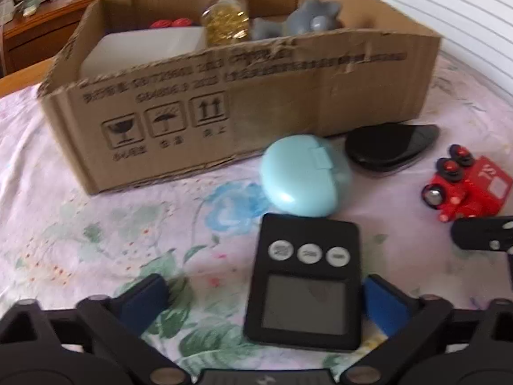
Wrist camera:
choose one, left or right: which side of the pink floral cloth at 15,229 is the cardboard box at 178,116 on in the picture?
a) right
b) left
a) right
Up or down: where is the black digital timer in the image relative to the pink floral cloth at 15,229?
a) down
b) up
a) down
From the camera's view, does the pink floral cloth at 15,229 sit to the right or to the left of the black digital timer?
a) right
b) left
b) left
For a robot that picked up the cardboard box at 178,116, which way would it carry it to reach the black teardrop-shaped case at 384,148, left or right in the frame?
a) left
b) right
b) right
